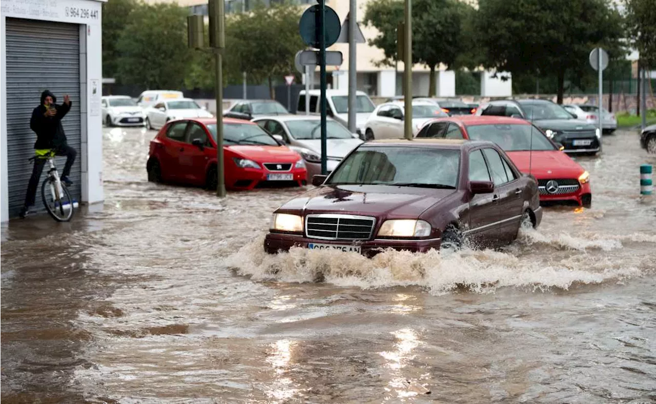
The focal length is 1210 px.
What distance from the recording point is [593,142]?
31.4 m

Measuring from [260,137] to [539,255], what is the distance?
35.5 feet

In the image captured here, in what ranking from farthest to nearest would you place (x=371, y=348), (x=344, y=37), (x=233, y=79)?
(x=233, y=79), (x=344, y=37), (x=371, y=348)

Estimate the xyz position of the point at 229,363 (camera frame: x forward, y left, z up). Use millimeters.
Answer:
(7566, 614, -1012)

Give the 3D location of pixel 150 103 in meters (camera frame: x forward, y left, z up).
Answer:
(60.34, 8.84, 4.90)

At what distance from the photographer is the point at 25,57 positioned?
16953mm

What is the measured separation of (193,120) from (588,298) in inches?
553

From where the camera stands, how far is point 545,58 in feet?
167

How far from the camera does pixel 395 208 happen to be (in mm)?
10859

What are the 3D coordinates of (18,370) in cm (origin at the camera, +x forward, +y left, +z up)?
(739, 190, -103)

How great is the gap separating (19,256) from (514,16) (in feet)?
134

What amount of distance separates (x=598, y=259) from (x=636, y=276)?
118cm

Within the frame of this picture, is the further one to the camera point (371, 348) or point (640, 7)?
point (640, 7)

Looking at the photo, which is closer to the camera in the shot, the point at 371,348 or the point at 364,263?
the point at 371,348

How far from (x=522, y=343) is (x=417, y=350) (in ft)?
2.48

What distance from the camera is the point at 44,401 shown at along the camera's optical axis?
262 inches

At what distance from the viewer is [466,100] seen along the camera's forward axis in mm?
74312

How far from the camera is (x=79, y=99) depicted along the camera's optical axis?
18578 millimetres

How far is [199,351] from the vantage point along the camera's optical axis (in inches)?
313

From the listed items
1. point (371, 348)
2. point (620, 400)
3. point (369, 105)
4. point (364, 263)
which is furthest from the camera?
point (369, 105)

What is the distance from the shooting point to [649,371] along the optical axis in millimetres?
7352

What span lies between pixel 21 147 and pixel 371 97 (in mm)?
62934
